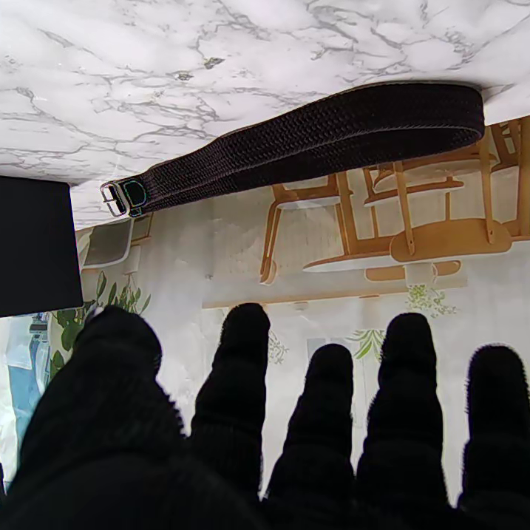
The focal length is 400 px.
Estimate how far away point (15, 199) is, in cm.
42.6
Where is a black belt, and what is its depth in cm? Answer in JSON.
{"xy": [386, 122], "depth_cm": 29.3}
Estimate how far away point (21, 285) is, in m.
0.43
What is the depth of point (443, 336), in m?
0.63
